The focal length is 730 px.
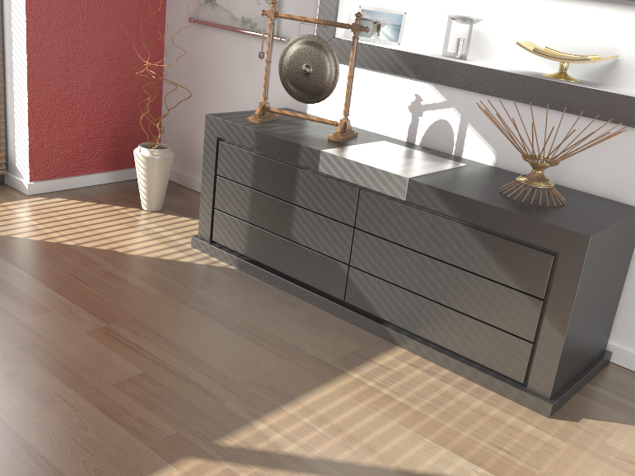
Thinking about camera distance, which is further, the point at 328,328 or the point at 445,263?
the point at 328,328

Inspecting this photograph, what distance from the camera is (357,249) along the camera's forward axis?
2698 mm

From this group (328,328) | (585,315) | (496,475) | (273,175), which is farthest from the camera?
(273,175)

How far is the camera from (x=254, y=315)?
2741 mm

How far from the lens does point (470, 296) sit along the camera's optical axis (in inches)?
95.1

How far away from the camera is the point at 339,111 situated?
11.0 feet

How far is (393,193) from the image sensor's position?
2.54m

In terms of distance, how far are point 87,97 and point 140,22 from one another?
0.49 meters

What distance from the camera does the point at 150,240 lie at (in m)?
3.33

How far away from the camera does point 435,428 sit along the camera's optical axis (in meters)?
2.17

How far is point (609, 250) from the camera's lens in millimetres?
2293

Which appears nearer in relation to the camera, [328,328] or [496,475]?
[496,475]

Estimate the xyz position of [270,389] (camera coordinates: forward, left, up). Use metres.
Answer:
(2.27, 0.15, -0.47)

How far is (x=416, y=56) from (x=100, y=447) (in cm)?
195

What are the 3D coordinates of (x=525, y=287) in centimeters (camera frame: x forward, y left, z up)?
(228, -66, -15)

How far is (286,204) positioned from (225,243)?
0.43 meters

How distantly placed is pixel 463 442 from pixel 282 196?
1.23 metres

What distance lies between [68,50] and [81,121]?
37 centimetres

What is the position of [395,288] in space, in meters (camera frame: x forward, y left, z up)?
(2.62, -0.28, -0.18)

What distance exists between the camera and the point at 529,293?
89.4 inches

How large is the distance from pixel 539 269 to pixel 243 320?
1076mm

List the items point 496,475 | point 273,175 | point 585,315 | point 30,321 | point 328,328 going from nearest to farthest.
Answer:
point 496,475, point 585,315, point 30,321, point 328,328, point 273,175
